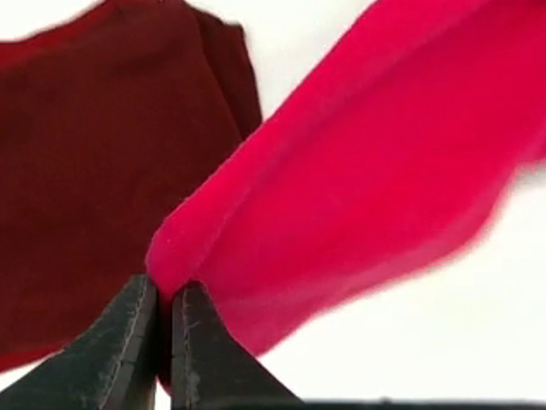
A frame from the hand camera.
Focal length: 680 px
Q1. point x=188, y=55 or point x=202, y=6 nearer to camera
Reply in plain English.
A1. For point x=188, y=55 versus point x=202, y=6, closer to the camera is point x=188, y=55.

Q2. What depth does the camera see point x=477, y=348 at? Reply in plain English.
A2. In this image, the depth of point x=477, y=348 is roughly 18.8 inches.

Q3. Between point x=345, y=223 and point x=200, y=157, which is further from where the shot was taken? Reply in plain English.
A3. Of point x=200, y=157 and point x=345, y=223, the more remote from the camera is point x=200, y=157.

